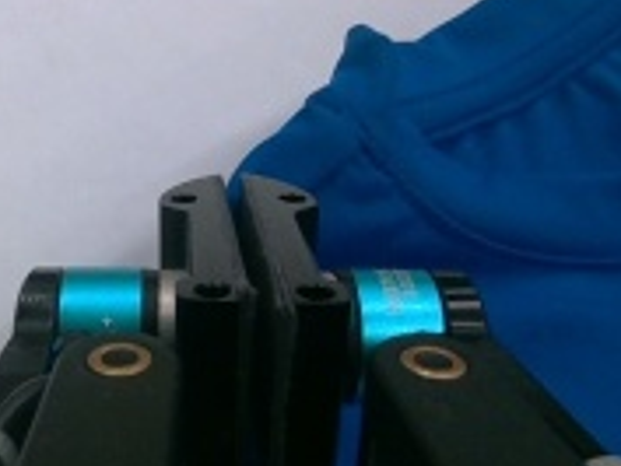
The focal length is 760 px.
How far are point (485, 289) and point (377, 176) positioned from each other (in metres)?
0.030

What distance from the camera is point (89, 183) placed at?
0.152 meters

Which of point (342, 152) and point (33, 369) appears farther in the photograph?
point (342, 152)

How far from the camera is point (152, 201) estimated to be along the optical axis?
15.4 centimetres

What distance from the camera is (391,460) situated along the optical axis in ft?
0.243

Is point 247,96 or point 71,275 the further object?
point 247,96

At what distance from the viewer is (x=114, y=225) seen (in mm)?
149

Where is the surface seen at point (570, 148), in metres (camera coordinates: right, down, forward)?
(0.056, -0.019, 0.181)

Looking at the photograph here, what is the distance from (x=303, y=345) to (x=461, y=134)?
101 millimetres

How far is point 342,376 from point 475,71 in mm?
110

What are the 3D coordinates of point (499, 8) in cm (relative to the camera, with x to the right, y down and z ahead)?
(4.3, -5.3, 19.0)

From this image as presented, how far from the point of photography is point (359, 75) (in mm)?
166

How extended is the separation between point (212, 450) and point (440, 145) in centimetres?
10.2

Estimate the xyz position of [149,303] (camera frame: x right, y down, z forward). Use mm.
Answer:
(-19, 8, 88)

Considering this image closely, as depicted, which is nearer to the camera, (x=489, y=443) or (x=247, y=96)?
(x=489, y=443)

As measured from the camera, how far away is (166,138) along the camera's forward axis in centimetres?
16.3

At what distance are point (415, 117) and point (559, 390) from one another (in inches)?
2.46

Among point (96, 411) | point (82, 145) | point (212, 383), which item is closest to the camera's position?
point (96, 411)

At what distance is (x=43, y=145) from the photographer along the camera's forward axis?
0.507 ft

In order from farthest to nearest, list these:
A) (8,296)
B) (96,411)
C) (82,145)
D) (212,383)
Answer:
(82,145), (8,296), (212,383), (96,411)

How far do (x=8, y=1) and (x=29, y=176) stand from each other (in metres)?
0.051

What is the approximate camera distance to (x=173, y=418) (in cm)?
6.6

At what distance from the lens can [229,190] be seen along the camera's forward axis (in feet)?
0.454
